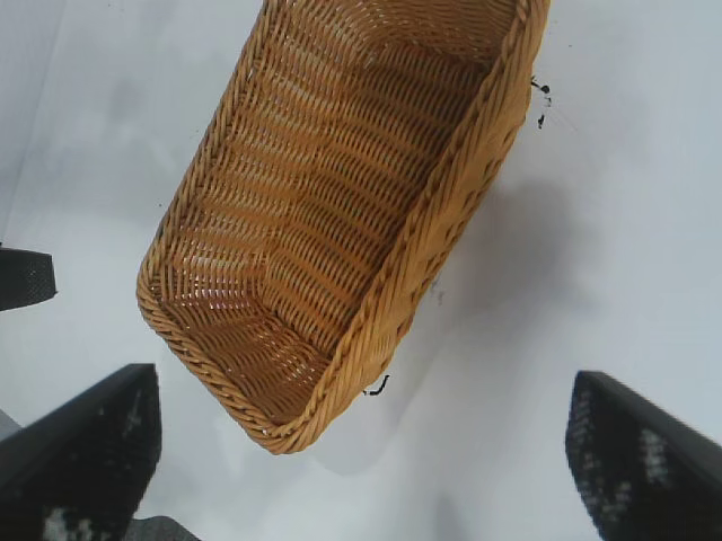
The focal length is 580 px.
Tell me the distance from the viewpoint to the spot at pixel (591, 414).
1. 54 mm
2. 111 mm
2. 111 mm
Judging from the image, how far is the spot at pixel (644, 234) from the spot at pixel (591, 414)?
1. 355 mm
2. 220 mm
2. 220 mm
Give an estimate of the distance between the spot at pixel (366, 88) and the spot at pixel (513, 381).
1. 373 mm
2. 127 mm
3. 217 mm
3. 217 mm
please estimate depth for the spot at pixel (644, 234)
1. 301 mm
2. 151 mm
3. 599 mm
1. 301 mm
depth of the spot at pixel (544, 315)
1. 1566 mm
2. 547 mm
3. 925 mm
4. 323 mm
4. 323 mm
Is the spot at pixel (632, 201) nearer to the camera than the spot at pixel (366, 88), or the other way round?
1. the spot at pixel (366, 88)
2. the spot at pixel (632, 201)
2. the spot at pixel (632, 201)
